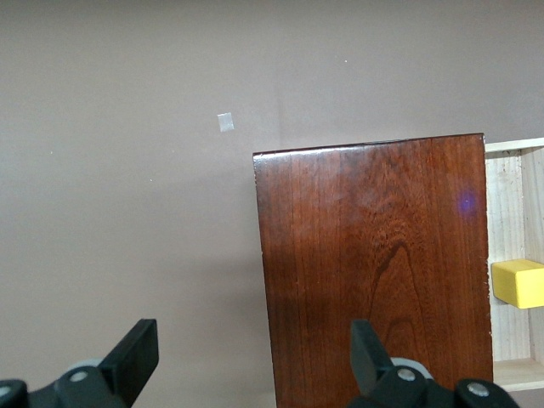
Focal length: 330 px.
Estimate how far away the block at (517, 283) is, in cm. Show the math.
Physical size: about 6.6 cm
Opposite edges: (517, 259), (517, 307)
Apparent size = 307 - 259 = 48 px
Distance = focal length * physical size / apparent size = 330 * 6.6 / 48 = 45.4 cm
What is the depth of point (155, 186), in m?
0.575
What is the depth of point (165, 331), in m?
0.594
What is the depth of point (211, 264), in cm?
58.4
